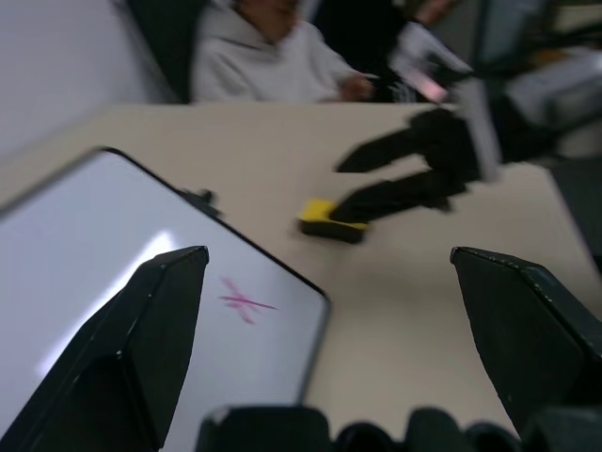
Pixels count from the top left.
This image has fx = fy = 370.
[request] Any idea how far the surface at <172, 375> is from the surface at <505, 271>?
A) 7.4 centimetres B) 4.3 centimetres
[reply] A)
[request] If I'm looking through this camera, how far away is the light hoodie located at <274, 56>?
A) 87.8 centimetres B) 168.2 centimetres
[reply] A)
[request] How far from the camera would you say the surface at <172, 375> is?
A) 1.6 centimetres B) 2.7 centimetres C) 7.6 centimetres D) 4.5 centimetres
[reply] C)
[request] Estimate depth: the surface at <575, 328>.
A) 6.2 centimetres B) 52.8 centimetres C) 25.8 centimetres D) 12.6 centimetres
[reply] A)
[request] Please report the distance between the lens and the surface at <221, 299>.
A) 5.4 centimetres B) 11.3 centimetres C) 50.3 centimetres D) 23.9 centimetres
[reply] D)
